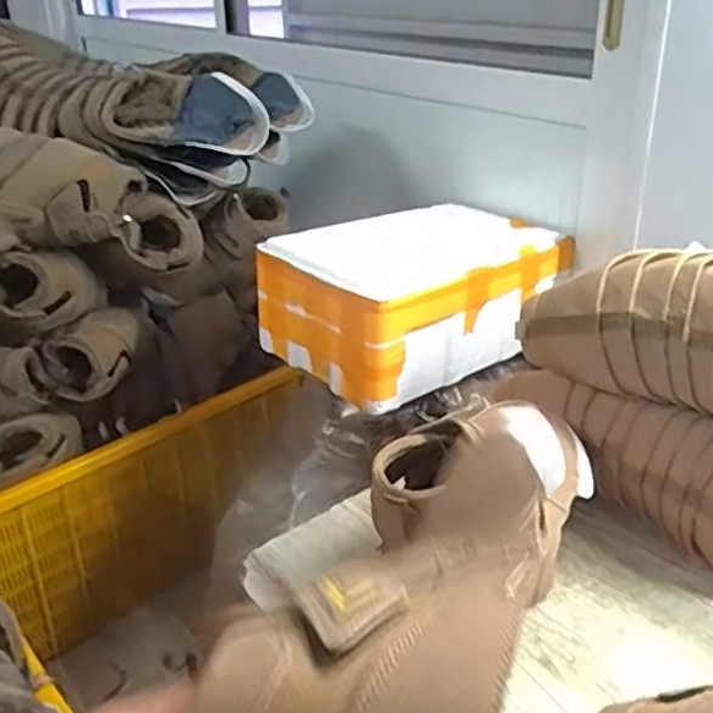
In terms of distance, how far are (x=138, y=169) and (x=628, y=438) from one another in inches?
30.81

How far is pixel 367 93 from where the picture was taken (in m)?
1.453

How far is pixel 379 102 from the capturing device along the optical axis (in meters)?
1.462

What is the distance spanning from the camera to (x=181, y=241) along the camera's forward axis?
3.560 feet

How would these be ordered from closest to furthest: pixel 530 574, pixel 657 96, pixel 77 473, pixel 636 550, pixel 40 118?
pixel 530 574, pixel 636 550, pixel 657 96, pixel 40 118, pixel 77 473

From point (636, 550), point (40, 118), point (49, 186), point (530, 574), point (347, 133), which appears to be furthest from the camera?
point (347, 133)

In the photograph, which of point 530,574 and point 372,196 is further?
point 372,196

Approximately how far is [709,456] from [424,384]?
0.376m

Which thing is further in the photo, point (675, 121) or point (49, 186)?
point (49, 186)

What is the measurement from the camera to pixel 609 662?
2.106 ft

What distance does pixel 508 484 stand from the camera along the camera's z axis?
368 mm

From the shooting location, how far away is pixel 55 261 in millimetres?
1033

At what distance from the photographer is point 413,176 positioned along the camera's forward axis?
1.539 m

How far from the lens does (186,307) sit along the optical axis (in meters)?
1.349

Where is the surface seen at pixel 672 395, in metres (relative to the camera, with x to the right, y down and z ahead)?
(0.309, 0.038, 0.696)

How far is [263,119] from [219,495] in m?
0.732

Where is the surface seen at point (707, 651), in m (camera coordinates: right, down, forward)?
(0.313, 0.261, 0.649)

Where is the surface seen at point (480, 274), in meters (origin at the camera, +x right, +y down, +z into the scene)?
(0.163, -0.109, 0.946)

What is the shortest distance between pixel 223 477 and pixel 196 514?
81 mm

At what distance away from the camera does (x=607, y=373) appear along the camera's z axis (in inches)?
29.70

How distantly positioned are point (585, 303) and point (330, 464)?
1.399ft

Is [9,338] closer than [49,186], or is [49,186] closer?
[49,186]

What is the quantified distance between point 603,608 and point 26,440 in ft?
2.785
